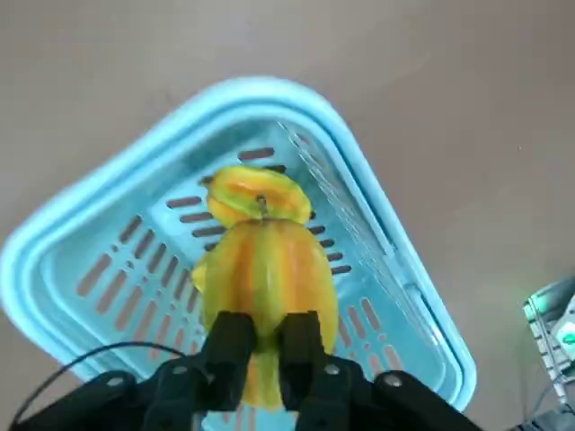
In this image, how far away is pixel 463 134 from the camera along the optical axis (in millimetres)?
382

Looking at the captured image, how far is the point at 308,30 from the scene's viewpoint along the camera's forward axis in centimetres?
32.4

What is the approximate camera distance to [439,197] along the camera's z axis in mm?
410

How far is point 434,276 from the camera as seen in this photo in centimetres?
45.5

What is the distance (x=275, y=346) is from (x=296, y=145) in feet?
0.792

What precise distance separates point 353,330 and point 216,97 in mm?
316

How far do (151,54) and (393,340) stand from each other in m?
0.361

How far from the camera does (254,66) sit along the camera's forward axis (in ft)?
1.087

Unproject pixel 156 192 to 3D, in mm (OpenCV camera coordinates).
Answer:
(-139, -28, 360)

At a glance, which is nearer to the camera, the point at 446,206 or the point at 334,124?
the point at 334,124

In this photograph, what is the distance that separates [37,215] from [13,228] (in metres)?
0.239

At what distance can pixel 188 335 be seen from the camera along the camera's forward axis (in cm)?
32.4

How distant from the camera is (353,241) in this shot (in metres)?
0.410

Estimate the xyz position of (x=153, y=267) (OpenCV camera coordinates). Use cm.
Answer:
(-13.0, 4.6, 32.9)

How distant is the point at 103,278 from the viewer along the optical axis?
0.876ft

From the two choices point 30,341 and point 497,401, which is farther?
point 497,401

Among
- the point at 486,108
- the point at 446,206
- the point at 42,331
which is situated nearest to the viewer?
the point at 42,331

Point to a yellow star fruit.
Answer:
(266, 284)
